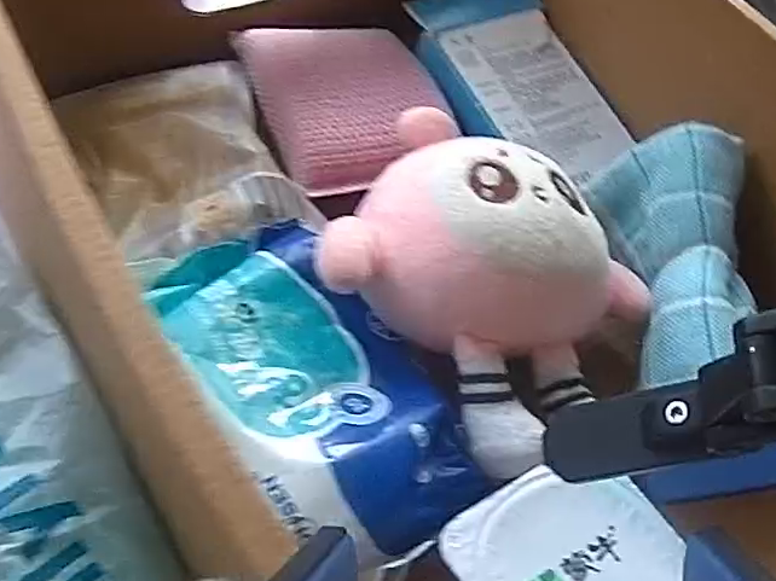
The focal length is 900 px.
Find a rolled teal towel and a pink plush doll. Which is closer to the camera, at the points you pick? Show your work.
Rolled teal towel: pixel (682, 214), depth: about 35.6 cm
Pink plush doll: pixel (488, 238), depth: about 29.1 cm
Depths: 29.1 < 35.6
Closer: pink plush doll
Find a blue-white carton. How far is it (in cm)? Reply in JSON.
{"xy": [525, 81], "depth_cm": 40.9}
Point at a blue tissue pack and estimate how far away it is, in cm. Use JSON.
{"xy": [295, 383], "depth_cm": 26.8}
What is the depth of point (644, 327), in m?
0.343
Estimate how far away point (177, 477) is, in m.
0.181
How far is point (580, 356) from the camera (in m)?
0.340
